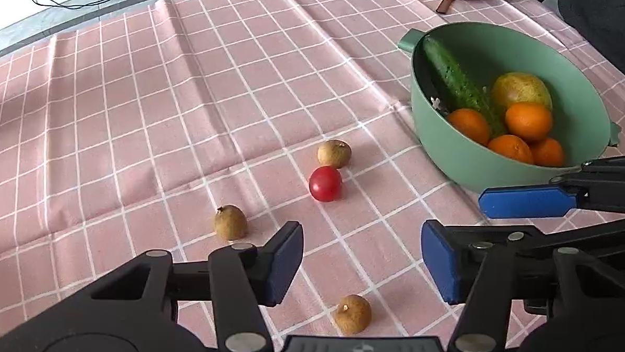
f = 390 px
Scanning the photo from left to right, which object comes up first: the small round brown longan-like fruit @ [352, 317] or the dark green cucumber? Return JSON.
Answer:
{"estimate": "the small round brown longan-like fruit"}
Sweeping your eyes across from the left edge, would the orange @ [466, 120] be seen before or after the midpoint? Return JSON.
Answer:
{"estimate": "after"}
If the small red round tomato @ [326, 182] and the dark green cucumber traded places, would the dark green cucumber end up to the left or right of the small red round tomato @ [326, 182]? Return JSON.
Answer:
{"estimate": "left"}
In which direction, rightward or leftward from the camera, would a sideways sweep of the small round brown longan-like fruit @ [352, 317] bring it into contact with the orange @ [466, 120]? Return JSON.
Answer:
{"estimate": "rightward"}
